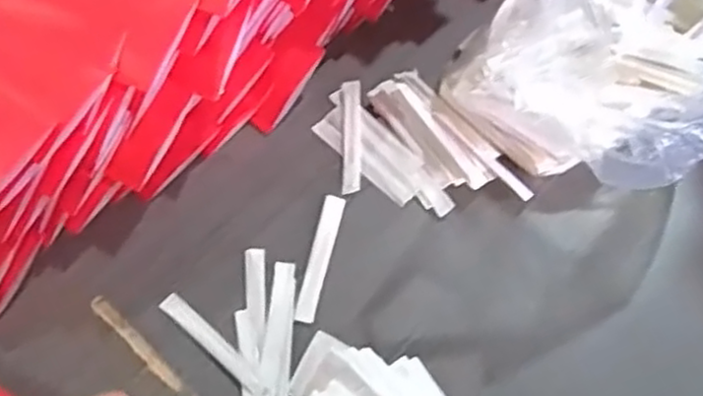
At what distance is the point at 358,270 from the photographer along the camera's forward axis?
48.5 centimetres

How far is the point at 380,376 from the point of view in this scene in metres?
0.429

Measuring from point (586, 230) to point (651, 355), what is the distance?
0.093 meters

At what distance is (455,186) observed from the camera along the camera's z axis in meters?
0.506

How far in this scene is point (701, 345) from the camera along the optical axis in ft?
1.529

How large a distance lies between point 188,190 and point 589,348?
29.3cm

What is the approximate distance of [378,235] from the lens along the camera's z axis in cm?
49.7

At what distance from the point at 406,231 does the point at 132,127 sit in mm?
196

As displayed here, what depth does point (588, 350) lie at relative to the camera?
46.4cm

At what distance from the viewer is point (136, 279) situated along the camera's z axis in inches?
19.01

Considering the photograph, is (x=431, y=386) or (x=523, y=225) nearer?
(x=431, y=386)

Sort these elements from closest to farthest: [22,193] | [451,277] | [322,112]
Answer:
[22,193] < [451,277] < [322,112]

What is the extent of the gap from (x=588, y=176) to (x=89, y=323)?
35.9cm

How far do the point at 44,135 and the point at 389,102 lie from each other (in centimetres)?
23.7

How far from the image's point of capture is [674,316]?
1.561 feet

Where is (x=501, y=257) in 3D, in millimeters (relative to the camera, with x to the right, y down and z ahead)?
(103, 41, 489)

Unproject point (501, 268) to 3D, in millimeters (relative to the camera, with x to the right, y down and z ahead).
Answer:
(102, 48, 486)

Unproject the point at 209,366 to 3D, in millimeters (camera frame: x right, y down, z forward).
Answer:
(-90, 107, 455)

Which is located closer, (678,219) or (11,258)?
(11,258)

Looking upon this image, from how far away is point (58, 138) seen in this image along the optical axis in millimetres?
434

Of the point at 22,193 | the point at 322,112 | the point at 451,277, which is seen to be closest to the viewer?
the point at 22,193

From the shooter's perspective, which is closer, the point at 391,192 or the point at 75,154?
the point at 75,154

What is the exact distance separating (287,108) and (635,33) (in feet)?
0.824
